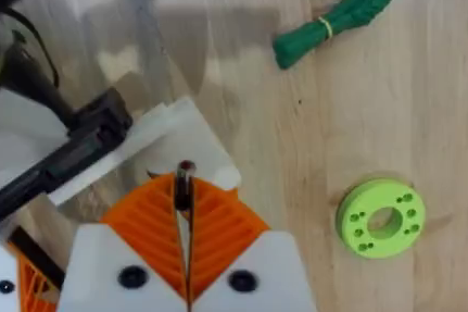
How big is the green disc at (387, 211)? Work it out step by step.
Physical span: about 8.7 cm
Opposite edges: (350, 248), (411, 188)
Span in the image = sqrt((411 - 350)^2 + (248 - 188)^2) = 86 px
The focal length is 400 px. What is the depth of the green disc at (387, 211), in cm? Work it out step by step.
Distance from the camera = focal length * physical span / span in the image = 400 * 8.7 / 86 = 40.5 cm
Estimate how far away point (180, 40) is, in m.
0.36
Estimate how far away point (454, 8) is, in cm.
36.5
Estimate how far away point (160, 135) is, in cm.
19.9
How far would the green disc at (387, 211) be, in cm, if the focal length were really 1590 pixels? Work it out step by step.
Distance from the camera = focal length * physical span / span in the image = 1590 * 8.7 / 86 = 160.8 cm
